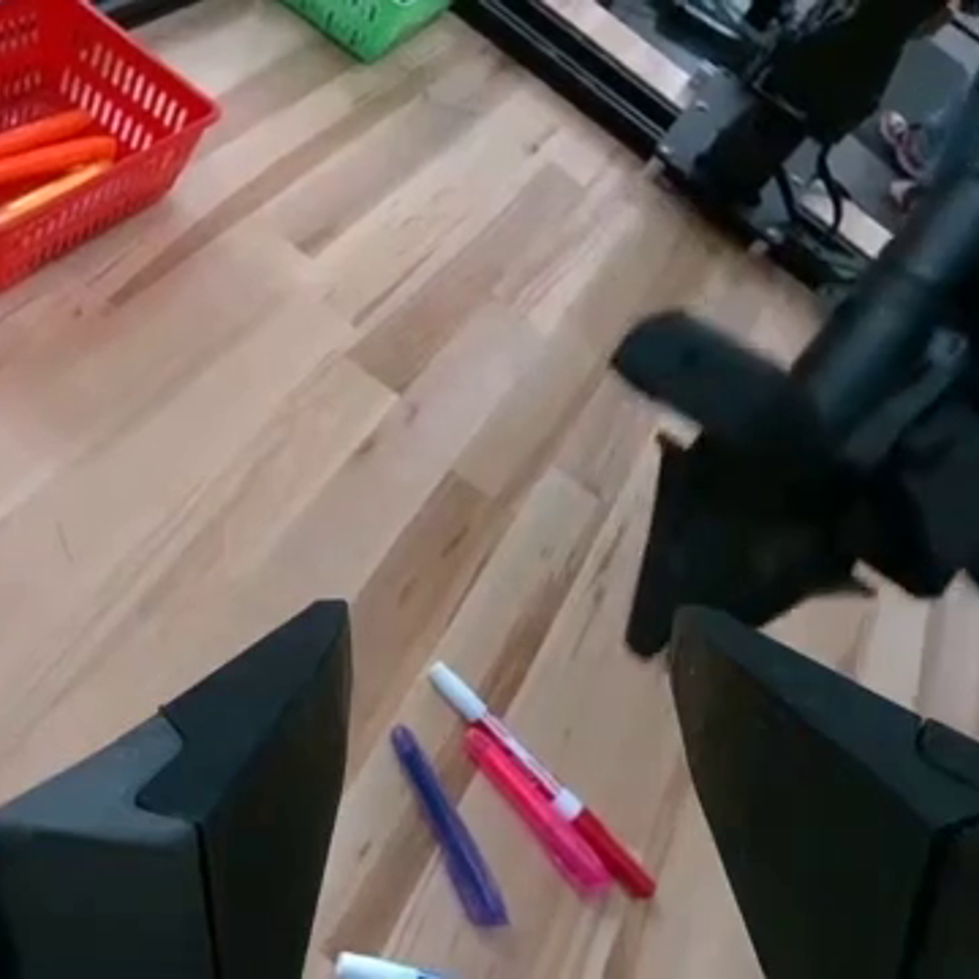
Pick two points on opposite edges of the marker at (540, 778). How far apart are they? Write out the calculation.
Real size ≈ 13.8 cm
Edge pixels: (433, 664), (649, 894)
Size in pixels = √((649 - 433)² + (894 - 664)²) = 316 px
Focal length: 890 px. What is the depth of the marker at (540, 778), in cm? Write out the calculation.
Depth = focal length · real size / size in pixels = 890 · 13.8 / 316 = 38.9 cm
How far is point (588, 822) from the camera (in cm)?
38.9
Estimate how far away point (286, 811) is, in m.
0.075
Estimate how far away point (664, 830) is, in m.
0.412
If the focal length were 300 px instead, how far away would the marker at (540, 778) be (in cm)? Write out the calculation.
Depth = focal length · real size / size in pixels = 300 · 13.8 / 316 = 13.1 cm
